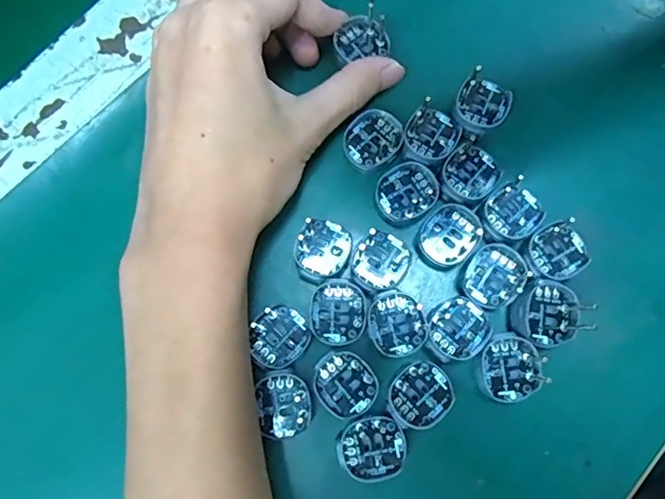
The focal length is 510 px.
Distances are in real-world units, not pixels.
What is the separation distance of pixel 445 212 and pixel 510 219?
1.15 inches

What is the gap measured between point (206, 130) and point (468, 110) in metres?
0.125

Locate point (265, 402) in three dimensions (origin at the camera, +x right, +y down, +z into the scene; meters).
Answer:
(-0.028, 0.065, 0.217)

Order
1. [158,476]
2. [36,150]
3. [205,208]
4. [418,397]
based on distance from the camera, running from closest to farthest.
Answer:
1. [158,476]
2. [205,208]
3. [418,397]
4. [36,150]

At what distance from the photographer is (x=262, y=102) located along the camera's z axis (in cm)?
20.0

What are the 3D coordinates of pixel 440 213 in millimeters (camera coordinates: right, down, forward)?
(49, -16, 233)

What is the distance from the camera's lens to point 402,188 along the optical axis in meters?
0.236

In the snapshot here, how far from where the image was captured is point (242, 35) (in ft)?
0.635

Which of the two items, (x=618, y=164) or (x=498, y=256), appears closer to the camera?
(x=498, y=256)

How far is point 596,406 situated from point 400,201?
0.403 feet

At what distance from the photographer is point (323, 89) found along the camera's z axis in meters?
0.230

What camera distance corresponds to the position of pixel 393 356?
220 mm

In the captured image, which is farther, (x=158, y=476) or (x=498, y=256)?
(x=498, y=256)

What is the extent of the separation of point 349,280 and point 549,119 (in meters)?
0.138

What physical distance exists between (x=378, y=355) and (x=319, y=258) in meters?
0.049

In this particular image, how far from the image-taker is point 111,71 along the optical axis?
258mm

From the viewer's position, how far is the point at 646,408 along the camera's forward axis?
0.730 feet

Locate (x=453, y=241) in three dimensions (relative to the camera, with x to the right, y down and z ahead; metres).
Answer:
(0.055, -0.003, 0.231)

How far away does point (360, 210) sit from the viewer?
23.4cm

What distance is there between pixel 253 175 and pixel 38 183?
0.388 feet

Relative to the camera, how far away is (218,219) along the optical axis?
0.193 metres

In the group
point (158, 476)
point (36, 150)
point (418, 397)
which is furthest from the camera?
point (36, 150)
